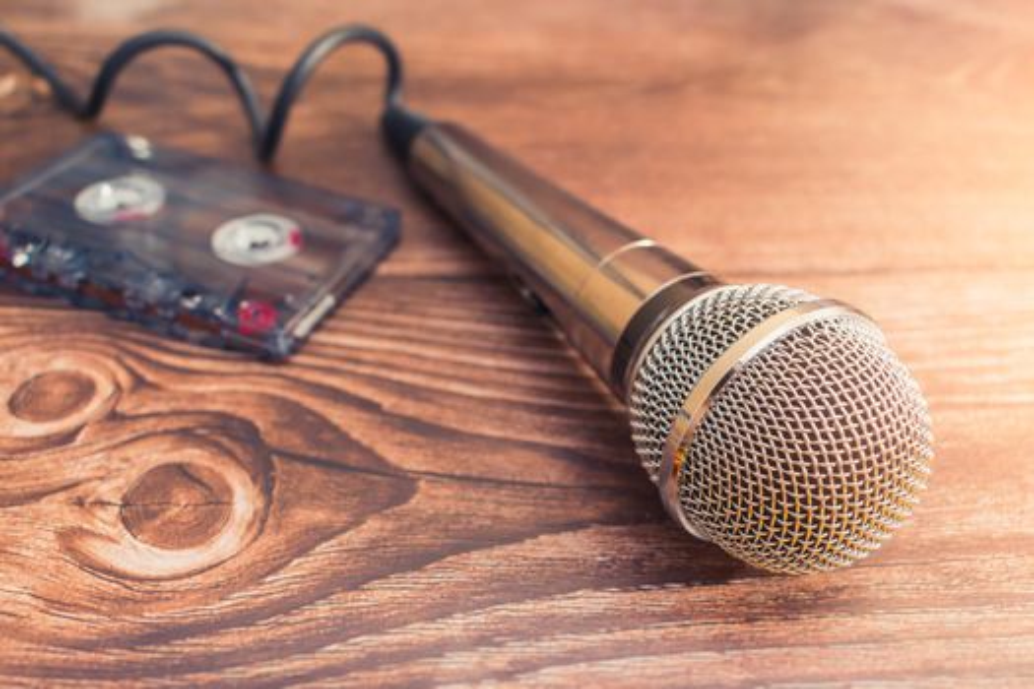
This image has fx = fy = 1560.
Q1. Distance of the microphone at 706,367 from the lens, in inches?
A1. roughly 12.4in

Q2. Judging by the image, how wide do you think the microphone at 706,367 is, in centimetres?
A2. roughly 4.3cm

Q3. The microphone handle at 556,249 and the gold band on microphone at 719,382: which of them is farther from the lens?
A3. the microphone handle

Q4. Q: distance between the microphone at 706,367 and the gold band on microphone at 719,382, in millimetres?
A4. roughly 7mm

